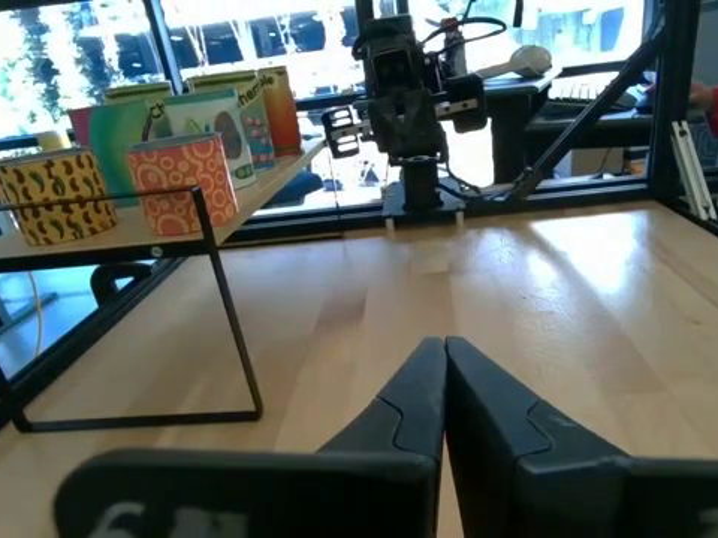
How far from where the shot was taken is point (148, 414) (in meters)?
0.41

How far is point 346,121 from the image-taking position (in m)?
0.57

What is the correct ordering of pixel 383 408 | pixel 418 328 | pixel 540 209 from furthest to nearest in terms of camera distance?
pixel 540 209 → pixel 418 328 → pixel 383 408

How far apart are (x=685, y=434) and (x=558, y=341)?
0.13m

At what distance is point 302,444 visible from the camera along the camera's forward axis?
0.34 m

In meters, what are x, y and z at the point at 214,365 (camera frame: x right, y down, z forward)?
(-0.133, 0.090, 0.458)

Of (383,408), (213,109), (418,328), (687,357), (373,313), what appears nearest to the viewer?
(383,408)

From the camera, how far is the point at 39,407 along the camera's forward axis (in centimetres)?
43.8

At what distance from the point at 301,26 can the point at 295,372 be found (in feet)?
8.33

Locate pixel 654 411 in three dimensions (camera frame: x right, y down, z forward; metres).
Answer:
(0.201, 0.097, 0.312)

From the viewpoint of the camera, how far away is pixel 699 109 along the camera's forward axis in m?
0.69

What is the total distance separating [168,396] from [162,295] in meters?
0.24

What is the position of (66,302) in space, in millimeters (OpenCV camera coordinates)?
(-336, 39, 582)

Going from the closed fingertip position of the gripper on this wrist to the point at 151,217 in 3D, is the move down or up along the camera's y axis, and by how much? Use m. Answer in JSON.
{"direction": "up", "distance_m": 0.054}

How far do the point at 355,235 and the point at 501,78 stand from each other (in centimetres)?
73.8

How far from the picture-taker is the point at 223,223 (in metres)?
0.35

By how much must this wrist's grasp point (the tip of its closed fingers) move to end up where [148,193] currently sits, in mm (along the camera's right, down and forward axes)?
(-150, -68, 207)

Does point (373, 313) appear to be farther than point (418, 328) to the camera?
Yes

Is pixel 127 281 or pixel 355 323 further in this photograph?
pixel 127 281

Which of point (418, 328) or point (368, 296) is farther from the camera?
point (368, 296)

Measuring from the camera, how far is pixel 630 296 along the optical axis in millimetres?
451

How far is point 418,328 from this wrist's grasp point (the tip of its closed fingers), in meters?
0.36

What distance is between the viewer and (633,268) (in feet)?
1.65

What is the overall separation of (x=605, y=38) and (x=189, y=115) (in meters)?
2.34

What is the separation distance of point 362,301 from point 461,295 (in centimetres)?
10.7

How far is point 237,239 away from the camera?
2.584 ft

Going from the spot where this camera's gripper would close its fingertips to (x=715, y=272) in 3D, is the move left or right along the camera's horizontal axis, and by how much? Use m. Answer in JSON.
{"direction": "right", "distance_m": 0.348}
